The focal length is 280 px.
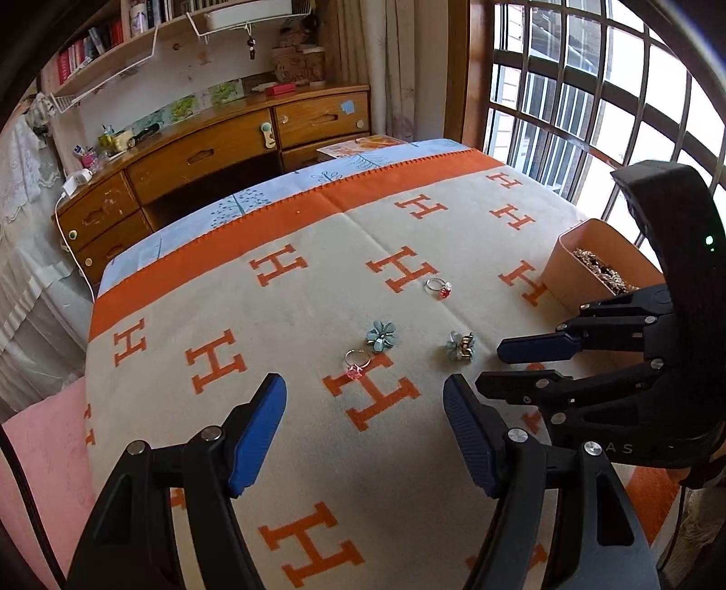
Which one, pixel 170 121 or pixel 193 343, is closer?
pixel 193 343

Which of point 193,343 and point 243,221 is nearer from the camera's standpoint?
point 193,343

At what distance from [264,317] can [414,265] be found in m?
0.136

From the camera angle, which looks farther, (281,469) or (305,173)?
(305,173)

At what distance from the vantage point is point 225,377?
18.2 centimetres

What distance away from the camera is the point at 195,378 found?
0.181 m

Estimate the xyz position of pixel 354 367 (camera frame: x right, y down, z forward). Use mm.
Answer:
(-4, 40, 183)

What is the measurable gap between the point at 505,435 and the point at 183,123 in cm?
121.3

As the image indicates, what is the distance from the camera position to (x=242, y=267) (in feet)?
0.833

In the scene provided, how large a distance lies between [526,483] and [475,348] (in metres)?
0.143

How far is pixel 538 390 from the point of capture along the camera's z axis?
113 mm

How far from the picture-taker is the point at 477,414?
0.275 ft

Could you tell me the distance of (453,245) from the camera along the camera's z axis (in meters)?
0.257

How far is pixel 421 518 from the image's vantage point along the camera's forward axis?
120 mm

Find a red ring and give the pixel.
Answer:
(439,287)

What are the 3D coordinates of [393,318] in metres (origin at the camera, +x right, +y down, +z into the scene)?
(0.024, 0.008, 0.208)

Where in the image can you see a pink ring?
(355,364)

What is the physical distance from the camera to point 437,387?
17.1 centimetres

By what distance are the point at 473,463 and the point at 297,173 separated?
0.425 metres
